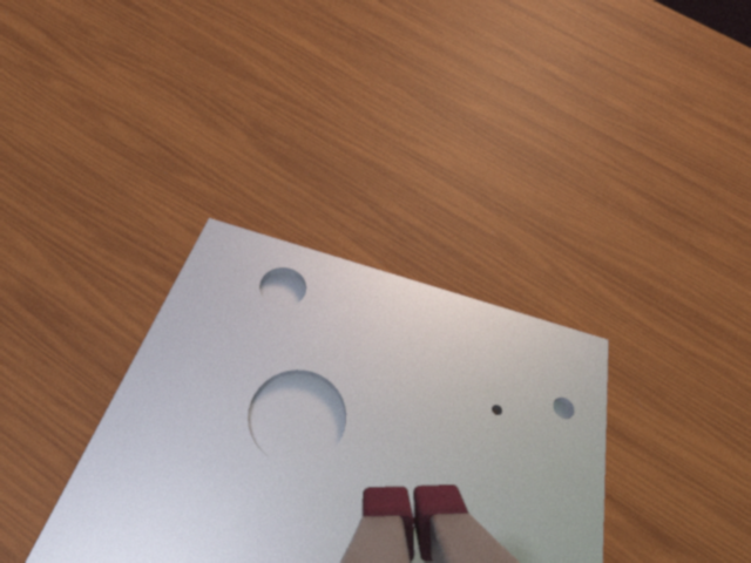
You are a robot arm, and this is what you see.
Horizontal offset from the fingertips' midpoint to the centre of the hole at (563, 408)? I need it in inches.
4 inches
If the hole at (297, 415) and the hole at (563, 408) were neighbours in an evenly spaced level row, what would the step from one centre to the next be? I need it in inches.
5 inches
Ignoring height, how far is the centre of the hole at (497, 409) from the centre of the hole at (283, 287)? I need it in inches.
4 inches
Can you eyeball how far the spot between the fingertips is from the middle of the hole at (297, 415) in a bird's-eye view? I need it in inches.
2 inches
